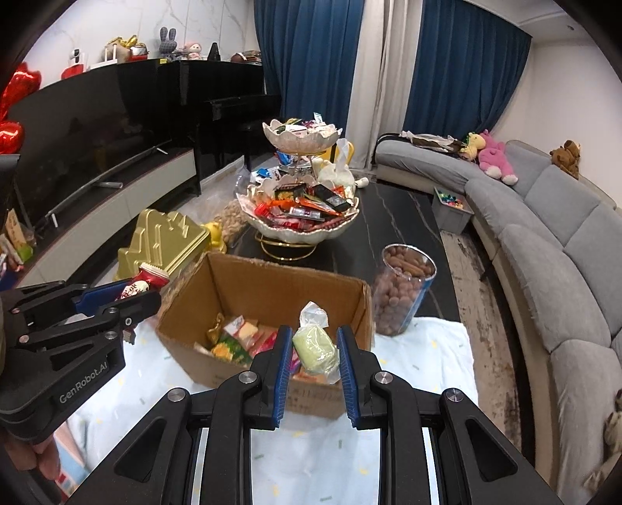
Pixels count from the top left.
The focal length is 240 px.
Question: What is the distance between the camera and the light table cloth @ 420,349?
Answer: about 39.2 cm

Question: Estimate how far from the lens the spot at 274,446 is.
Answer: about 26.1 cm

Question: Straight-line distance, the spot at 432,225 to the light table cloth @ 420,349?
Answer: about 51.6 cm

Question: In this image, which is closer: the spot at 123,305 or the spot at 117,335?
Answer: the spot at 117,335

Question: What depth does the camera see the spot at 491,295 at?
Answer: about 108.0 cm

